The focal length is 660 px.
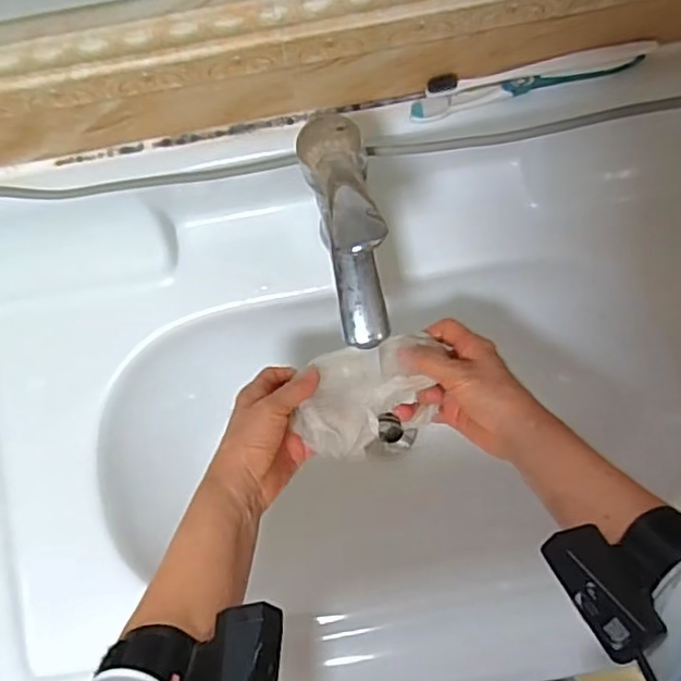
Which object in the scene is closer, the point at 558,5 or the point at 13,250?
the point at 558,5

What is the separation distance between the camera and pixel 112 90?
45.8 cm

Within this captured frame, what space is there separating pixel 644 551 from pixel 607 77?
36.5 centimetres

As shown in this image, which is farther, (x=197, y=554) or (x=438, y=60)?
(x=438, y=60)

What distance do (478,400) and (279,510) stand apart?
0.319 meters

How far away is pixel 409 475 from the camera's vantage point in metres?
0.721

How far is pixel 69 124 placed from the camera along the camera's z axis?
1.662ft

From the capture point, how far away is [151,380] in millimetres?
620

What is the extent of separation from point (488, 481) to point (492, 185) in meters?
0.307

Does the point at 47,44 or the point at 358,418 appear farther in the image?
the point at 358,418

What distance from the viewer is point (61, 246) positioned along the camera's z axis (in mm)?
641

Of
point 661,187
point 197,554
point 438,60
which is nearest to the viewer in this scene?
point 197,554

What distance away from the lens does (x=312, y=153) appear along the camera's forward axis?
0.431 meters

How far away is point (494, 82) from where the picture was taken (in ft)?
1.701

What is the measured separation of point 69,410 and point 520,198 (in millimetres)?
465

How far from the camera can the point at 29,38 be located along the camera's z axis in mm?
404

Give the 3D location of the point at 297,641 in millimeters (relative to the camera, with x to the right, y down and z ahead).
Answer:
(-36, 251, 547)

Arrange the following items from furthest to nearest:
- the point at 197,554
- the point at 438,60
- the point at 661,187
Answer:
the point at 661,187, the point at 438,60, the point at 197,554

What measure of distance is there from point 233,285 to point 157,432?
6.07 inches

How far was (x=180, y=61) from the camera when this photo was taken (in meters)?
0.438

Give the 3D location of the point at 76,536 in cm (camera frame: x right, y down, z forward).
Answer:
(-24.1, 18.0, 61.4)

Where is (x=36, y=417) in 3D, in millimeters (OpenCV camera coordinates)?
(-279, 71, 622)

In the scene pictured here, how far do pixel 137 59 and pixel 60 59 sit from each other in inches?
1.78
